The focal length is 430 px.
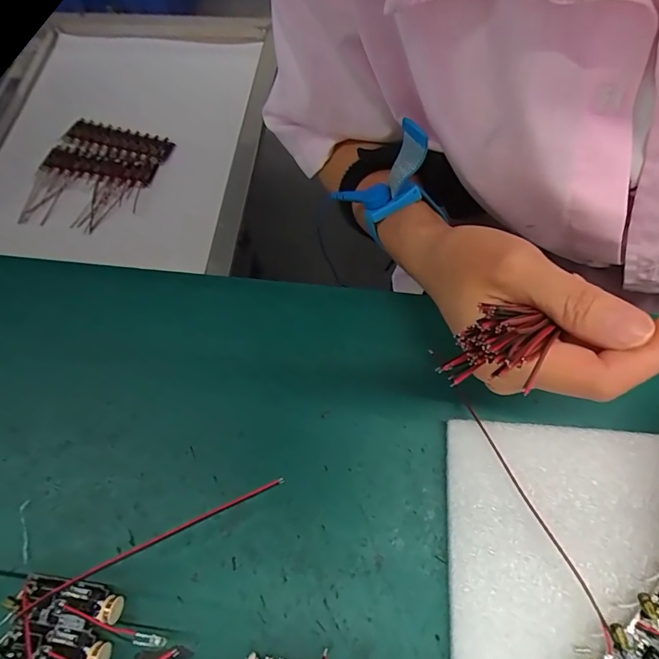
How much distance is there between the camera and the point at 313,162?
1.110 feet

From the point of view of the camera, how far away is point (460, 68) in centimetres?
20.8

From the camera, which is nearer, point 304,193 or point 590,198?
point 590,198

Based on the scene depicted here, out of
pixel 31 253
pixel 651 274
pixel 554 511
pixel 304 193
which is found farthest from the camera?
pixel 304 193

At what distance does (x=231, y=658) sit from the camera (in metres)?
0.172

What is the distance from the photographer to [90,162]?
63.2cm

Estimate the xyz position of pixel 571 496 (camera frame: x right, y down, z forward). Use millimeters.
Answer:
(101, 70, 180)

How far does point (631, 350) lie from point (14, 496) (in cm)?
25.9

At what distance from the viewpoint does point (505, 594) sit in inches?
6.59

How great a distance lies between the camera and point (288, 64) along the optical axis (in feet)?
0.966

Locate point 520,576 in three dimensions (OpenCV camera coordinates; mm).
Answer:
(75, 97, 170)

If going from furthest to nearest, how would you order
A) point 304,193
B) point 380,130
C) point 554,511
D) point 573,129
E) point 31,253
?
point 304,193
point 31,253
point 380,130
point 573,129
point 554,511

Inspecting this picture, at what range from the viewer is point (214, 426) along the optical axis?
210 millimetres

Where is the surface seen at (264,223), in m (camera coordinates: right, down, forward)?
(-0.102, -0.167, 0.683)

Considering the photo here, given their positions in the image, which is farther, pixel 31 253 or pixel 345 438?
pixel 31 253

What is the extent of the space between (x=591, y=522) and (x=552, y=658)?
0.169 ft

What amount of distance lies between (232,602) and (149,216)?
0.568m

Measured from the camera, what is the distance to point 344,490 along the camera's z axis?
195mm

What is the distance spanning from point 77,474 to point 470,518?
178 mm

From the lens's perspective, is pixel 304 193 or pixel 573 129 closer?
pixel 573 129

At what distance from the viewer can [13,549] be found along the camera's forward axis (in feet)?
0.623

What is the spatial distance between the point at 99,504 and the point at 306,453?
0.315ft

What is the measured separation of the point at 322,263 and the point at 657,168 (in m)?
0.646
